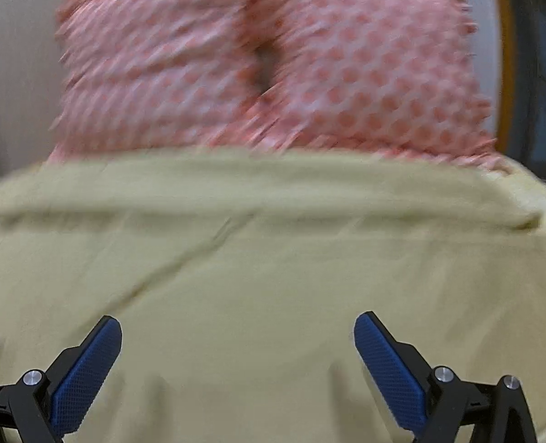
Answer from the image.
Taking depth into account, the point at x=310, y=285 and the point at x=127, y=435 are 14 cm apart.
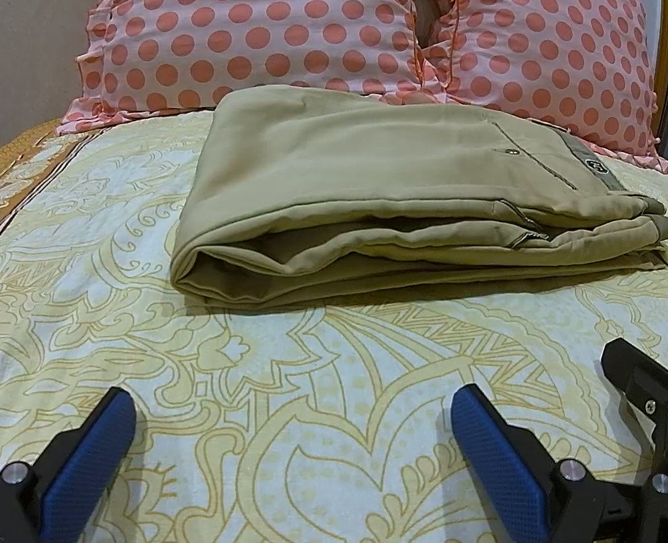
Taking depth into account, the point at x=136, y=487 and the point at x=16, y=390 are 7 cm apart.
